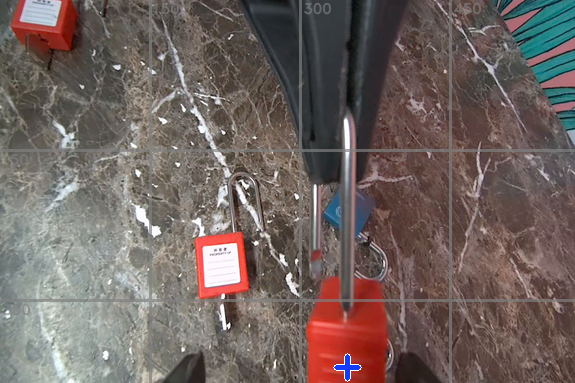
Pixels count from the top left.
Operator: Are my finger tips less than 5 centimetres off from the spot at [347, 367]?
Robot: yes
